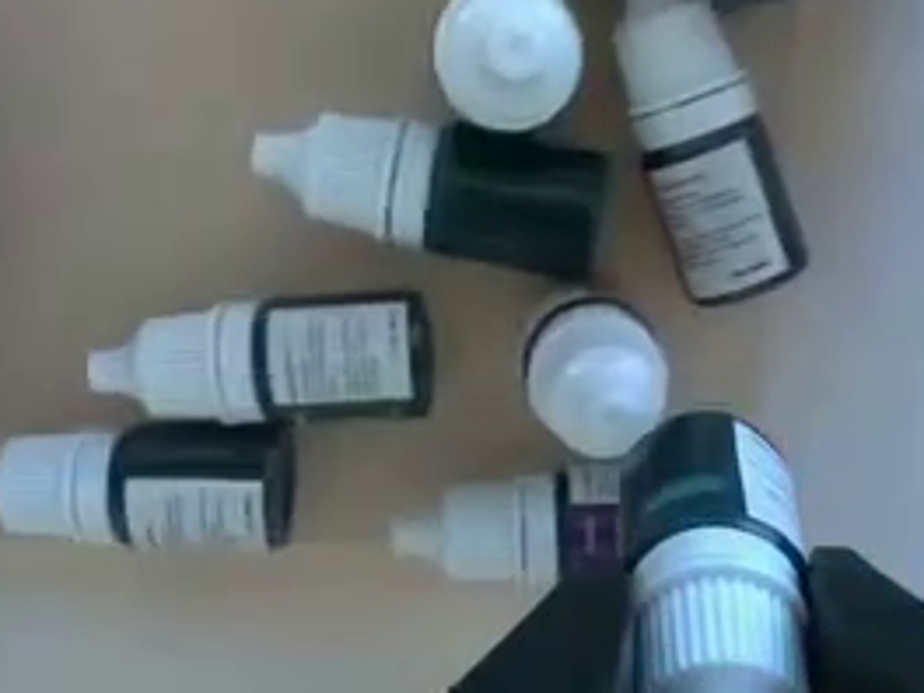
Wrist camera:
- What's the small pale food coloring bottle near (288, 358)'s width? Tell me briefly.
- I'd say 1.6 centimeters.
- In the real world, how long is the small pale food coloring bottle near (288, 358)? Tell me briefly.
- It's 5.0 centimeters long.
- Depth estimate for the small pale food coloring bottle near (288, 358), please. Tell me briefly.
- I'd estimate 15.7 centimeters.
